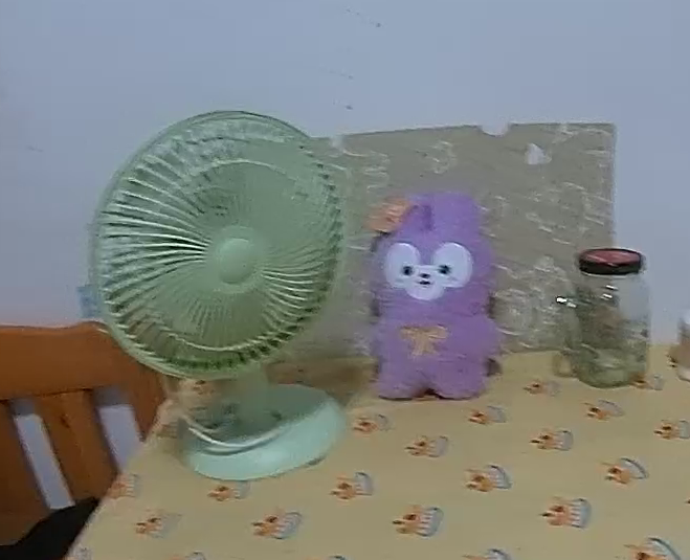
Please estimate how far the surface at (633, 501) lies from the surface at (43, 51). I need it in cm. No need to be exact. Digits only. -> 85
Does the camera see the surface at (371, 397) at a greater distance than the surface at (633, 501)? Return a boolean. -> True
From this vantage point, how far off is the surface at (431, 193)? I need it in cm. No need to be exact. Digits only. -> 75
Let me know the depth of the surface at (101, 128). I need it in cm. No need to be exact. Digits only. -> 77
